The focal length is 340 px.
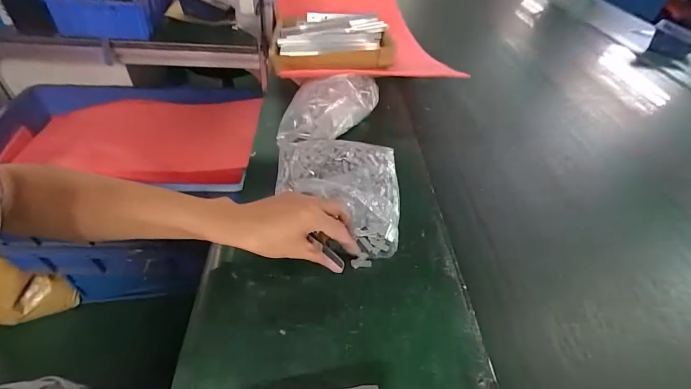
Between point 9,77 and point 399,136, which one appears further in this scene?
point 9,77

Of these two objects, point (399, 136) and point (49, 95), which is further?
point (49, 95)

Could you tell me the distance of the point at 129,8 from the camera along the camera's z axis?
0.74m

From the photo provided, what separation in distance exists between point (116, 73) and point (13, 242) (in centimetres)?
46.6

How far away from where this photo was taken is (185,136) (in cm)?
93.9

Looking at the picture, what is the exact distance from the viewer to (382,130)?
0.63 meters

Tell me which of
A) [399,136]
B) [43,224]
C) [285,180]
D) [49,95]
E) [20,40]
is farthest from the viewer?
[49,95]

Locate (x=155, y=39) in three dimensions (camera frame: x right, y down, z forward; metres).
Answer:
(-0.445, -0.362, 0.795)

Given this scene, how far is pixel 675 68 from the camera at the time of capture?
960mm

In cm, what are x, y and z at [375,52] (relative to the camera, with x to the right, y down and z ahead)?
(5.5, -25.7, 61.3)

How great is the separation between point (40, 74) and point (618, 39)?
5.698ft

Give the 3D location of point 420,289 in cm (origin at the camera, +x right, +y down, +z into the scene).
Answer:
(8.7, 11.0, 39.3)

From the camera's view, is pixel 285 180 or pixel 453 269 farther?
pixel 285 180

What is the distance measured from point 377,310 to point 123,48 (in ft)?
2.78

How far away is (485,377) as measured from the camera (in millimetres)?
332

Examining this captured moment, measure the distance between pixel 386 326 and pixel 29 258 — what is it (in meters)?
0.91

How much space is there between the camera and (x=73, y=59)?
2.734 feet

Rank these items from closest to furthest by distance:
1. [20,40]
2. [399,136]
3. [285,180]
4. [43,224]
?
[43,224]
[285,180]
[399,136]
[20,40]

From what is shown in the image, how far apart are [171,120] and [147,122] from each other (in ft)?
0.22

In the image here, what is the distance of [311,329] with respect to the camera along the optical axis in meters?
0.36

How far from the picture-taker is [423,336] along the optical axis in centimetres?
35.3

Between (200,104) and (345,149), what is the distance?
0.60 m

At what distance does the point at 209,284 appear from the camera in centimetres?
38.2
